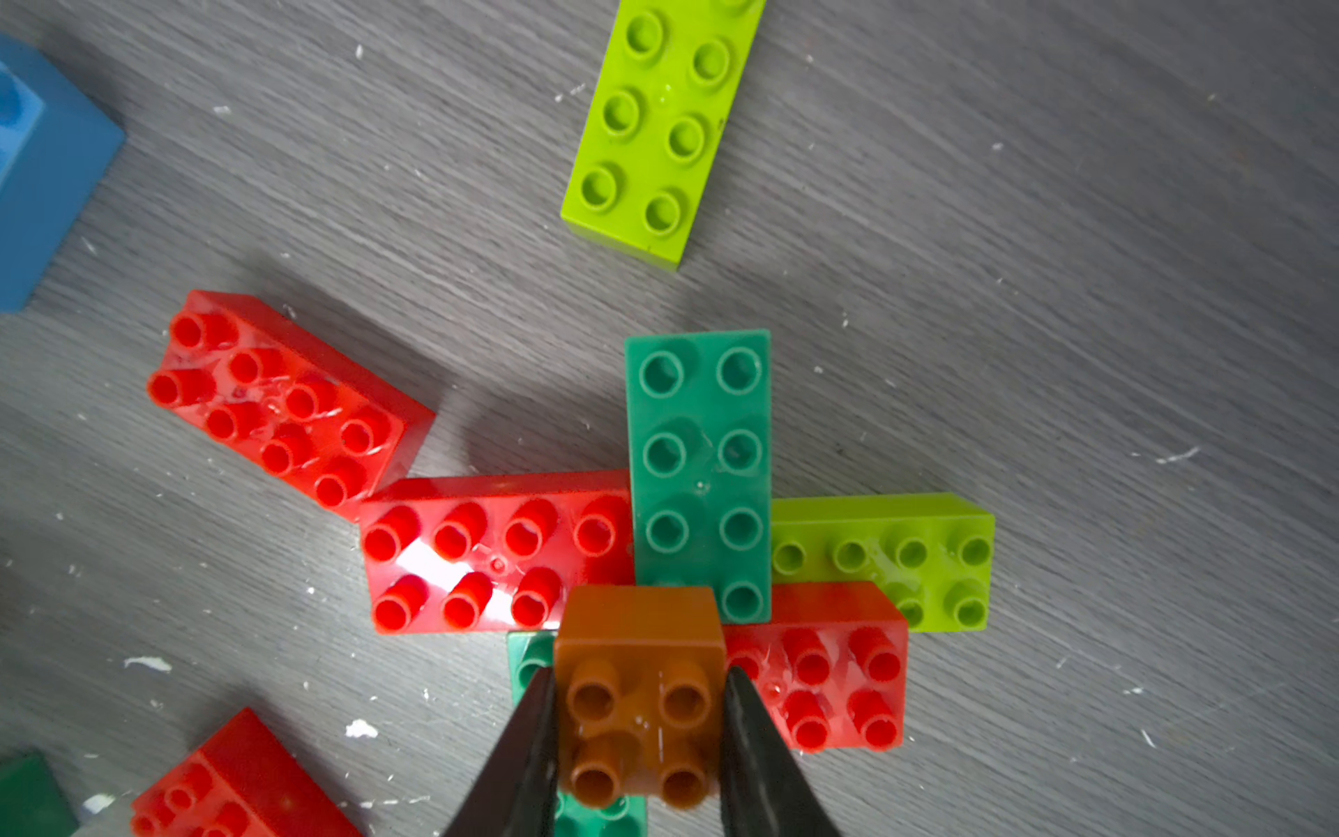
Operator: Depth estimate for the lime brick @ (676, 56), please.
a. 10.8 centimeters
b. 6.1 centimeters
Robot: a
Operator: Depth estimate for the orange brick @ (639, 649), please.
a. 4.0 centimeters
b. 8.1 centimeters
Robot: b
Operator: Jaw opening for the orange brick @ (639, 649)?
a. 2.8 centimeters
b. 4.5 centimeters
Robot: a
